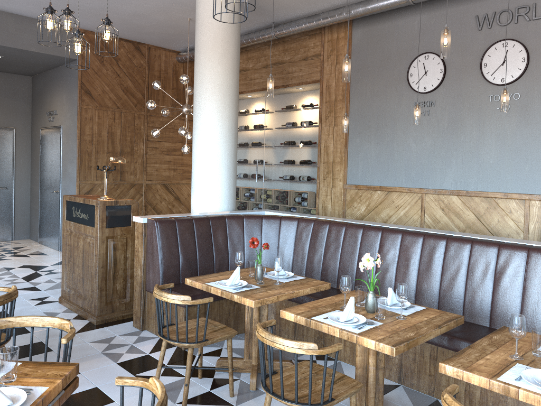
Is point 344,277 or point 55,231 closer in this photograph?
point 344,277

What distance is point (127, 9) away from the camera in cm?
723

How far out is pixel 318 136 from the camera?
783 centimetres

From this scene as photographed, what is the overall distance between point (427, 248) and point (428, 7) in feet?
12.8

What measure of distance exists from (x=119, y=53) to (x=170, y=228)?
5380mm

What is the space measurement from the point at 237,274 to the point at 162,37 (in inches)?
250

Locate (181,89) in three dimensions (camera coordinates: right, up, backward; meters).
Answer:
(-1.87, 1.97, -9.83)

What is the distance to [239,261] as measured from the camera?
3890mm

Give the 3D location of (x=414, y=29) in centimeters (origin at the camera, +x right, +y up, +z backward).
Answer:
(203, 216, -661)

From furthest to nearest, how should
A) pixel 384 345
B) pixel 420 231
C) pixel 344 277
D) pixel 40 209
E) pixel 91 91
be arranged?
pixel 40 209 → pixel 91 91 → pixel 420 231 → pixel 344 277 → pixel 384 345

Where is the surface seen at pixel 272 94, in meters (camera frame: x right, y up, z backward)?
(0.02, 0.99, -5.24)

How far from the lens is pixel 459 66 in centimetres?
614

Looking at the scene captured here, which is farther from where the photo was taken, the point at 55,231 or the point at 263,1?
the point at 55,231

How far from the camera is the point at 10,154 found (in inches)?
389

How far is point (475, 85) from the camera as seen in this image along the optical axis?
5991mm

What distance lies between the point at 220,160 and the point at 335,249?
1.99m

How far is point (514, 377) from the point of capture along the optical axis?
2.13 meters

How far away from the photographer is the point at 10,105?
9.86 metres

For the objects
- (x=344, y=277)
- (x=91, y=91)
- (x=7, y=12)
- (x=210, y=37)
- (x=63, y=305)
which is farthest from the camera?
(x=91, y=91)

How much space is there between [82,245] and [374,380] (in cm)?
358

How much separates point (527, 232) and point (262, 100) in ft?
16.8

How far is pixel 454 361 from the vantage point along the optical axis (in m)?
2.29

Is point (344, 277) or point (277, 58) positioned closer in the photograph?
point (344, 277)
